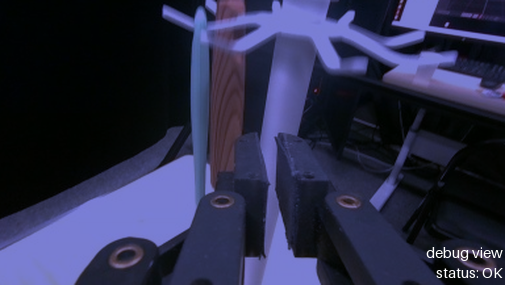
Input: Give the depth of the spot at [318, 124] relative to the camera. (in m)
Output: 2.11
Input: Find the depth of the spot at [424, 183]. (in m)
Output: 1.79
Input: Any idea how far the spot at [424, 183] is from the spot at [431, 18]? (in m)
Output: 0.98
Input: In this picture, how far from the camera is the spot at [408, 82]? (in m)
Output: 1.07
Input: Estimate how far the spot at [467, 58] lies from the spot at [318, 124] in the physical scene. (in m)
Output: 0.93
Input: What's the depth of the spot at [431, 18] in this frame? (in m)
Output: 1.27
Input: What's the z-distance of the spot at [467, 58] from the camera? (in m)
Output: 1.42
